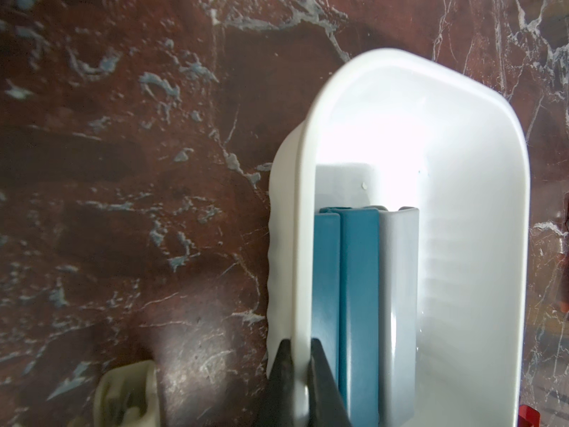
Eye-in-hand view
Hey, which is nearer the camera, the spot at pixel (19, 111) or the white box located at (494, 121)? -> spot at pixel (19, 111)
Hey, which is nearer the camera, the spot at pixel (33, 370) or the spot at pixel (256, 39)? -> spot at pixel (33, 370)
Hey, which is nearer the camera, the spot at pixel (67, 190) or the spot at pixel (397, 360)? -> spot at pixel (67, 190)
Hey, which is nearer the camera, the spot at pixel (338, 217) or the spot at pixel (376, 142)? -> spot at pixel (338, 217)
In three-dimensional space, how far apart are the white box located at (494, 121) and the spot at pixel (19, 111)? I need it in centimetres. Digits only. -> 23.2
